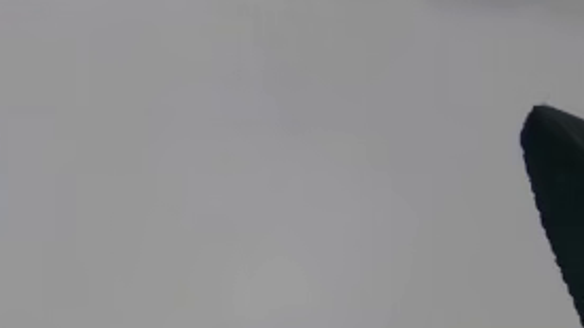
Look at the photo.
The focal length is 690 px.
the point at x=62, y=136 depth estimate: 31.3 centimetres.
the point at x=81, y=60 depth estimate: 35.4 centimetres.
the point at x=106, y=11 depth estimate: 38.9 centimetres.
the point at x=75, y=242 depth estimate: 27.3 centimetres.
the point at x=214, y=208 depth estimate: 30.1 centimetres.
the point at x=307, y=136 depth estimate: 34.6 centimetres.
